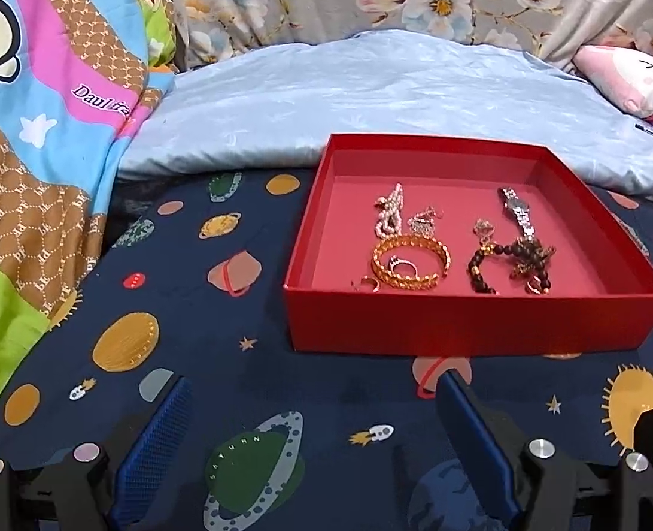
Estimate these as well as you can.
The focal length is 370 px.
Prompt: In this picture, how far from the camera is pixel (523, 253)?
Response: Maybe 9.8 in.

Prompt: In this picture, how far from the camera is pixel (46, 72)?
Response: Maybe 15.0 in.

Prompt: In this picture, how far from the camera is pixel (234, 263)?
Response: Maybe 11.1 in.

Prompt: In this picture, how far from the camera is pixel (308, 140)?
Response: Maybe 15.3 in.

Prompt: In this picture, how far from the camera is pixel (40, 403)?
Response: Maybe 6.9 in.

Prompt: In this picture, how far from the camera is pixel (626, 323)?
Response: Maybe 6.6 in.

